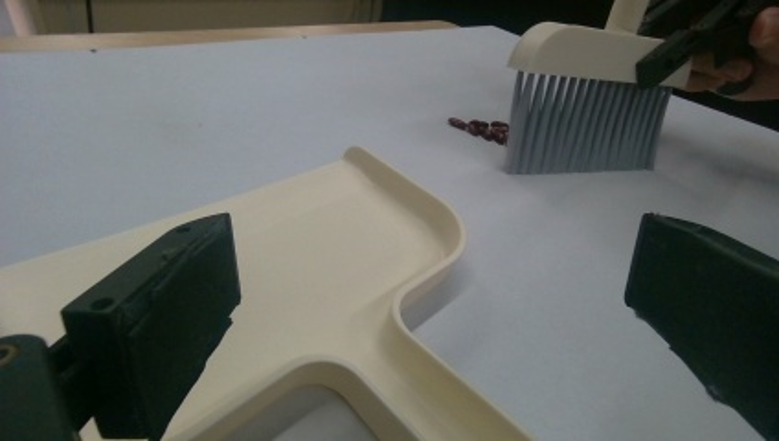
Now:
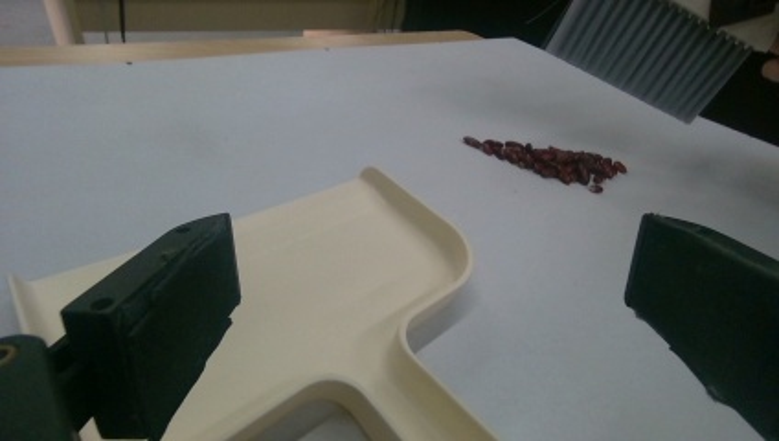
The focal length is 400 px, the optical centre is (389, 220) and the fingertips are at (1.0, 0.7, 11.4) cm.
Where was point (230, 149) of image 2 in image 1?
[205, 134]
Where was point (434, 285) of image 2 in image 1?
[426, 262]
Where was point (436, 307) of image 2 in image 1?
[430, 284]
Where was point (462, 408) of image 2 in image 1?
[464, 385]
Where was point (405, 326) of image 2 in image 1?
[398, 303]
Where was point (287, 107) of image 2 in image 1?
[264, 92]
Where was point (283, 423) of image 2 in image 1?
[271, 411]
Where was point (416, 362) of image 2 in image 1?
[413, 340]
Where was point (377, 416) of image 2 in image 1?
[373, 396]
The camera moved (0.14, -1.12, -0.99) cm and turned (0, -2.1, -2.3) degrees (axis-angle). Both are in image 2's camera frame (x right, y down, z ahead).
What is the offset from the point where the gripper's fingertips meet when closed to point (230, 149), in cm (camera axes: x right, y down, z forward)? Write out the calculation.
Match in image 1: (205, 134)
Lens distortion: small
Without the rotation = (205, 134) rotated by (0, 2.1, 2.3) degrees = (226, 128)
Parallax in y = 128 - 149 = -21 px
Pixels from centre = 128 - 220 = -92 px
Depth = (focal length * move down - pixels from centre * move ahead) / parallax = (400 * (-1.12) - (-92) * (-0.99)) / (-21) = (-448 - 91.08) / (-21) = -539.08 / (-21) = 25.7 cm
Right of the camera = (x - centre x) * depth / focal length = (230 - 389) * 25.7 / 400 = -10.2 cm
Down from the camera = (y - centre y) * depth / focal length = (149 - 220) * 25.7 / 400 = -4.6 cm
Offset = (right, down, depth) - fingertips = (-10.2, -4.6, 25.7) - (1.0, 0.7, 11.4) = (-11.2, -5.3, 14.3) cm
Between the fingers? no
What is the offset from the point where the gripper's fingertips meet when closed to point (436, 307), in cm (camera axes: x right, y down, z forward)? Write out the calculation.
Match in image 1: (430, 284)
Lens distortion: small
Without the rotation = (430, 284) rotated by (0, 2.1, 2.3) degrees = (442, 286)
Parallax in y = 286 - 307 = -21 px
Pixels from centre = 286 - 220 = 66 px
Depth = (focal length * move down - pixels from centre * move ahead) / parallax = (400 * (-1.12) - 66 * (-0.99)) / (-21) = (-448 - (-65.34)) / (-21) = -382.66 / (-21) = 18.2 cm
Right of the camera = (x - centre x) * depth / focal length = (436 - 389) * 18.2 / 400 = 2.1 cm
Down from the camera = (y - centre y) * depth / focal length = (307 - 220) * 18.2 / 400 = 4.0 cm
Offset = (right, down, depth) - fingertips = (2.1, 4.0, 18.2) - (1.0, 0.7, 11.4) = (1.1, 3.3, 6.8) cm
Between the fingers? no
